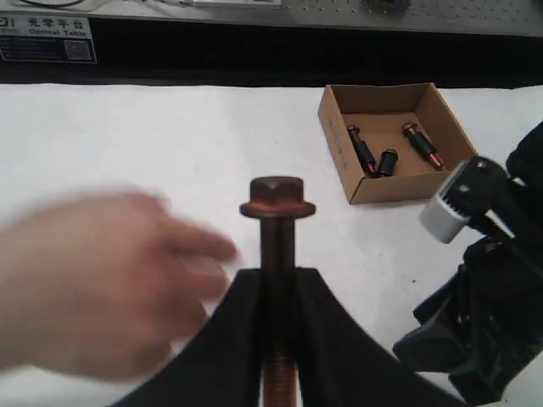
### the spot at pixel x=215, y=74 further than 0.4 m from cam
Yes.

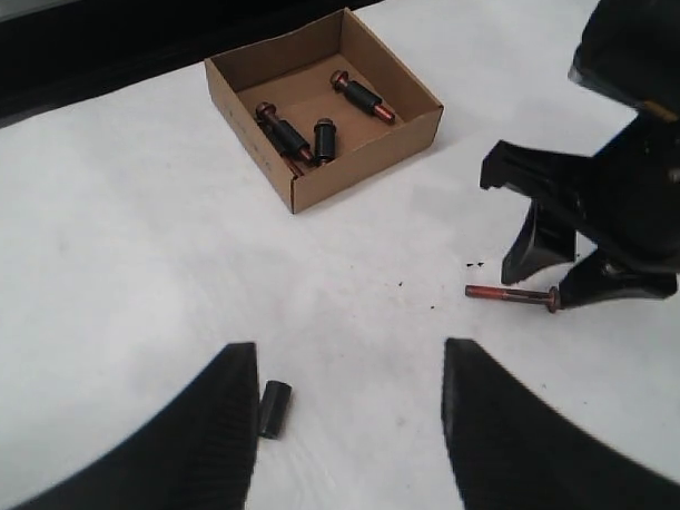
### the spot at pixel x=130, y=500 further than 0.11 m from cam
No.

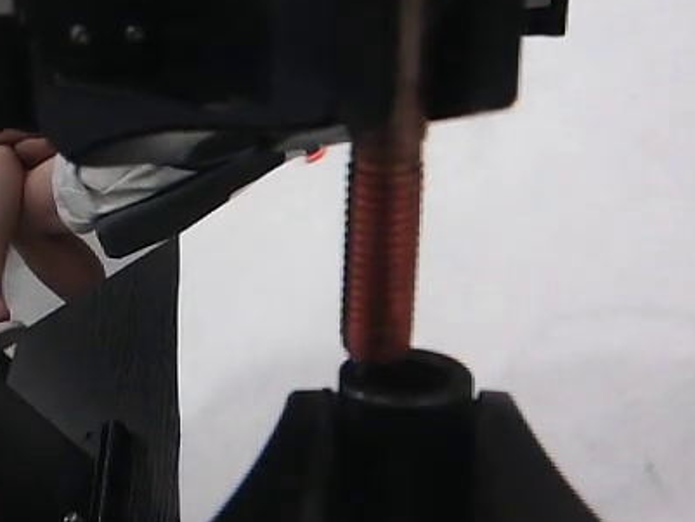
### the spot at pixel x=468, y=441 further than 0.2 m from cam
No.

